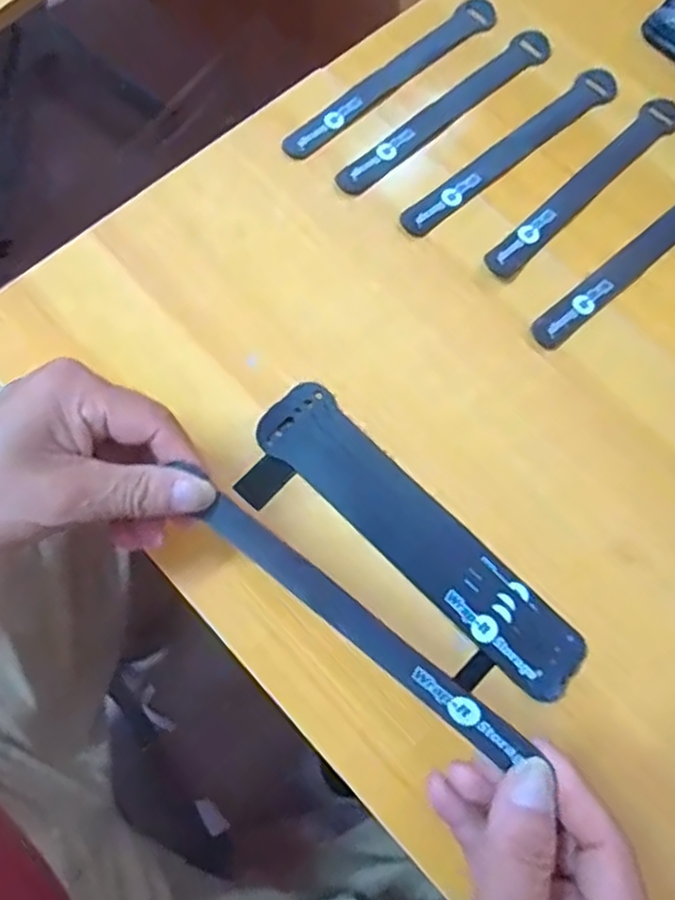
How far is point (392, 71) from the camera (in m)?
0.47
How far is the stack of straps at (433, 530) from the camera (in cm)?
36.1
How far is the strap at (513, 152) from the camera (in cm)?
45.6
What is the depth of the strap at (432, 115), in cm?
46.4
